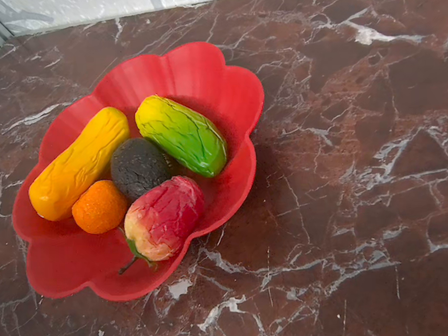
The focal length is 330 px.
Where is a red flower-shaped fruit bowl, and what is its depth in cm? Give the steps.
Location: (74, 259)
Endpoints: (28, 278), (244, 69)
Span in the image = √((244 - 28)² + (278 - 69)²) = 301 px
Actual span ≈ 24.6 cm
Distance = focal length × actual span / span in the image = 330 × 24.6 / 301 = 27.0 cm
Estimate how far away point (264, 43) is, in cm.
38.9
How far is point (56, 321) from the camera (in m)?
0.308
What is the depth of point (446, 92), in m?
0.284
